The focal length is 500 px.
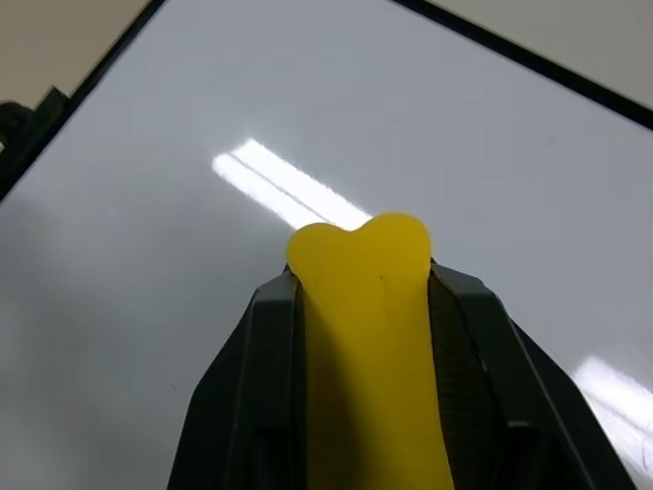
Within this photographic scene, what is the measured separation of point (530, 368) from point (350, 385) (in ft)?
0.109

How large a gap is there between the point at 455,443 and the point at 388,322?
0.024m

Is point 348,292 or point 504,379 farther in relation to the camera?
point 348,292

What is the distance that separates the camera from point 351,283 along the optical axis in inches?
3.75

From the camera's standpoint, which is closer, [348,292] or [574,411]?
[574,411]

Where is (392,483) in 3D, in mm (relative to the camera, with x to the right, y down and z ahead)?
(11, 40, 84)

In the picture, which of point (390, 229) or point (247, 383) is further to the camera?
point (390, 229)

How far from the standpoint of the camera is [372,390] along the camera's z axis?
0.090 metres

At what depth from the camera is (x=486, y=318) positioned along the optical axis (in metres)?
0.077

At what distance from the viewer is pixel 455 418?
79 millimetres

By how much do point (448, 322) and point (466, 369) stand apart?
12 millimetres

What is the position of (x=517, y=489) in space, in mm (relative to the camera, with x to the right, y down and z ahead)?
(25, 32, 65)

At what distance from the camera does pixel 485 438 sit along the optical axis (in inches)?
2.64

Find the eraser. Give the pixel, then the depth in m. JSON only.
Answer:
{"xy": [373, 358], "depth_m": 0.091}

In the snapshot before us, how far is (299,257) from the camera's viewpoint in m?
0.096

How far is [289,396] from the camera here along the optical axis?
0.065 meters

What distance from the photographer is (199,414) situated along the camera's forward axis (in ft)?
0.210
